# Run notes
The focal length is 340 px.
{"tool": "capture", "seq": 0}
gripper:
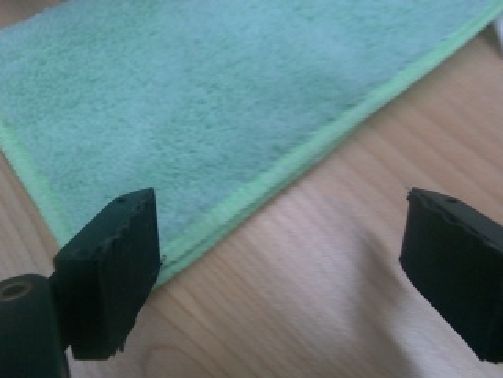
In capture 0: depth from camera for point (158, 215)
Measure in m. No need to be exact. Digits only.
0.12
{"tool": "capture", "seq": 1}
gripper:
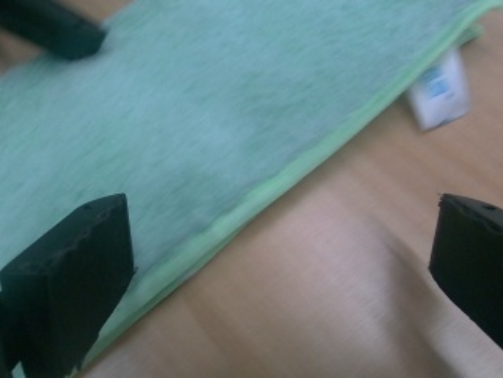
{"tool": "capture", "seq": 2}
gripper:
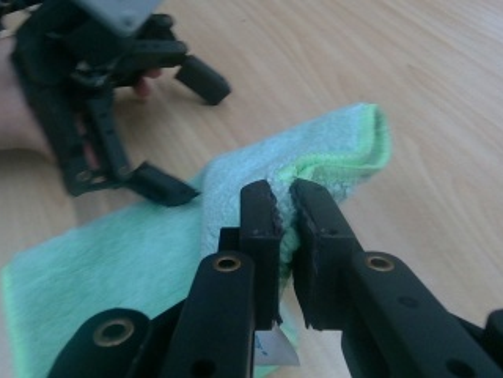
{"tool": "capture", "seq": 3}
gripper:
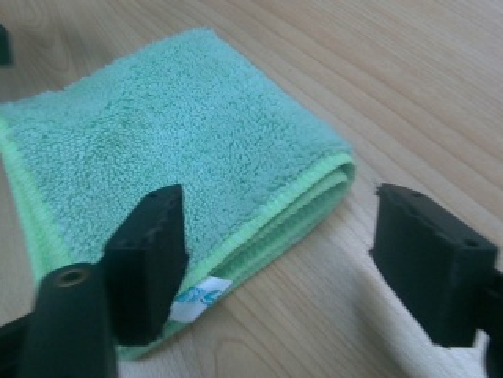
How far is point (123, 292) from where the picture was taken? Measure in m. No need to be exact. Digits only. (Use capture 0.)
0.07
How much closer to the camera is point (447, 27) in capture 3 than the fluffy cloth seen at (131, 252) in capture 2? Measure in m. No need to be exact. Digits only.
0.03
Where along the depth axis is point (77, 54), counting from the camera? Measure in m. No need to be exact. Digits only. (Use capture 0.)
0.15
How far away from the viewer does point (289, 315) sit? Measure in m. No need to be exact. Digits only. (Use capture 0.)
0.11
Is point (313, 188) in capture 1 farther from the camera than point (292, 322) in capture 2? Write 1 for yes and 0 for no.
0
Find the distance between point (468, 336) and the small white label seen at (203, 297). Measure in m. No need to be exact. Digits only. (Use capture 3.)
0.07
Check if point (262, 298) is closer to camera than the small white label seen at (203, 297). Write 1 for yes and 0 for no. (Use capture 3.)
0
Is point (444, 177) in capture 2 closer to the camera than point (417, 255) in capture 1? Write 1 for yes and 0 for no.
0
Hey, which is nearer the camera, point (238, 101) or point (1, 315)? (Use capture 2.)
point (1, 315)
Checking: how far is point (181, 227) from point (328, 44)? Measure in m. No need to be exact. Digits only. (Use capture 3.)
0.15
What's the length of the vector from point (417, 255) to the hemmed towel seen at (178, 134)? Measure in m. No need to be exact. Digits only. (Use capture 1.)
0.10
